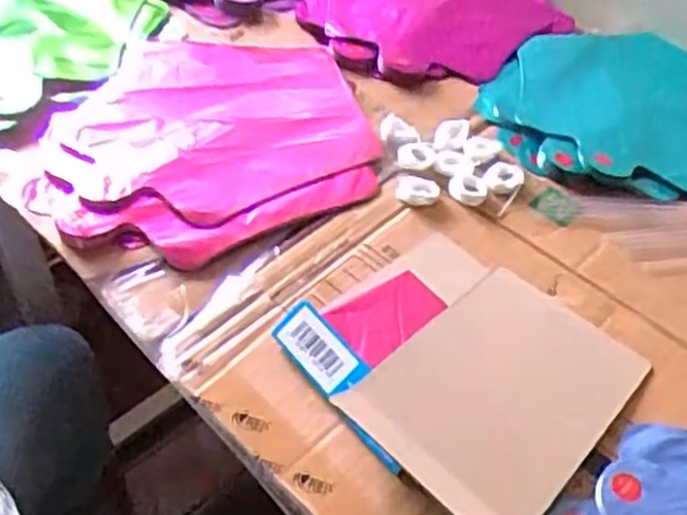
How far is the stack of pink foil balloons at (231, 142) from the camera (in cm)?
56.7
